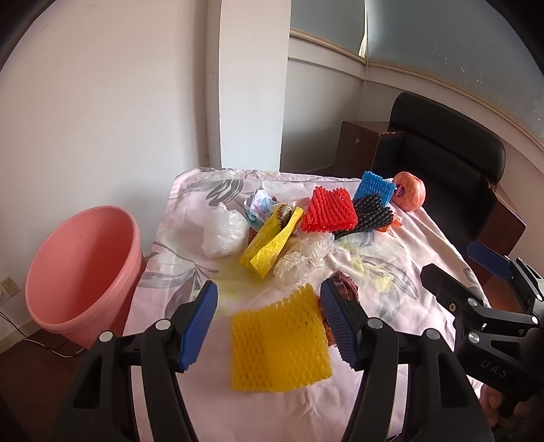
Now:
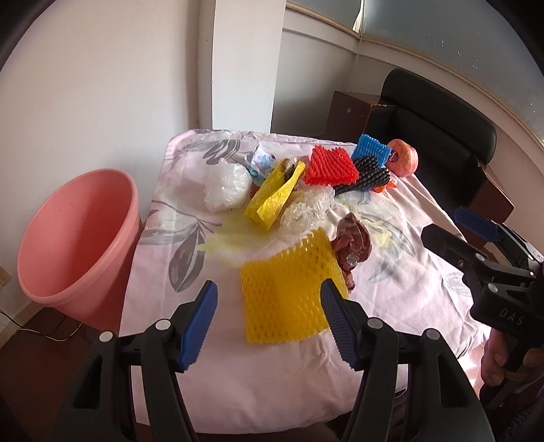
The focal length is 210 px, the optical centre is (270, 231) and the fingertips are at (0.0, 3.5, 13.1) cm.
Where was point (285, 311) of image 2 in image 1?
[271, 363]
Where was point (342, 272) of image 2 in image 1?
[326, 331]
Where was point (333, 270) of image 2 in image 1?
[316, 330]
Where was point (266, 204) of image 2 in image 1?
[260, 254]
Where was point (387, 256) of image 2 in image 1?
[386, 302]
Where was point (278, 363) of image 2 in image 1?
[262, 411]
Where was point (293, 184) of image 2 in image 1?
[289, 231]
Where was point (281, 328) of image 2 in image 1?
[266, 379]
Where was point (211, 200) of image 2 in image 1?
[208, 247]
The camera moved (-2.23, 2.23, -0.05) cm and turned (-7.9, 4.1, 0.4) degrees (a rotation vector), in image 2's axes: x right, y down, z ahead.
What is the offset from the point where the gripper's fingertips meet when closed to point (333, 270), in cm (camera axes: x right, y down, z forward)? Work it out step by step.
In image 1: (316, 330)
Lens distortion: large, but it mostly cancels out here
Corrected for the turn = (316, 330) rotated by (7.9, -4.1, -0.4) degrees = (299, 295)
Shift in x = 299 - 333 = -34 px
Pixels from centre = 299 - 270 = 29 px
Depth = (focal length * move right - pixels from centre * move ahead) / shift = (210 * (-2.23) - 29 * (-0.05)) / (-34) = (-468.3 - (-1.45)) / (-34) = -466.85 / (-34) = 13.7 cm
Right of the camera: about 4.3 cm
Down from the camera: about 2.7 cm
Offset = (right, down, depth) - fingertips = (4.3, 2.7, 13.7) - (0.0, 3.5, 13.1) = (4.3, -0.8, 0.6) cm
Between the fingers? maybe
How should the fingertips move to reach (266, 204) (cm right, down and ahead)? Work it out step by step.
In image 1: (260, 254)
Lens distortion: small
Corrected for the turn = (260, 254) rotated by (7.9, -4.1, -0.4) degrees = (245, 225)
Shift in x = 245 - 266 = -21 px
Pixels from centre = 245 - 270 = -25 px
Depth = (focal length * move right - pixels from centre * move ahead) / shift = (210 * (-2.23) - (-25) * (-0.05)) / (-21) = (-468.3 - 1.25) / (-21) = -469.55 / (-21) = 22.4 cm
Right of the camera = (x - centre x) * depth / focal length = (266 - 270) * 22.4 / 210 = -0.4 cm
Down from the camera = (y - centre y) * depth / focal length = (204 - 231) * 22.4 / 210 = -2.9 cm
Offset = (right, down, depth) - fingertips = (-0.4, -2.9, 22.4) - (0.0, 3.5, 13.1) = (-0.4, -6.4, 9.3) cm
Between the fingers? no
